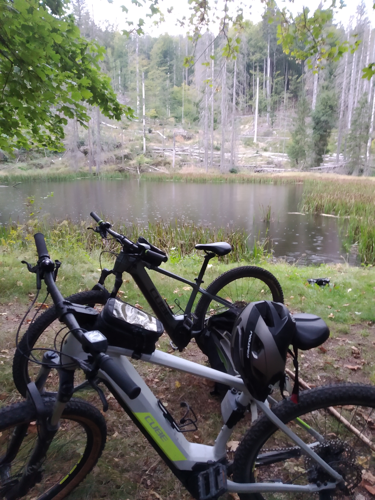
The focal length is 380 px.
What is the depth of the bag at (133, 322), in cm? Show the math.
Edges: (99, 313), (157, 340)
Real span ≈ 19.5 cm
Span in pixels = √((157 - 99)² + (340 - 313)²) = 64 px
Depth = focal length × real span / span in pixels = 380 × 19.5 / 64 = 115.8 cm
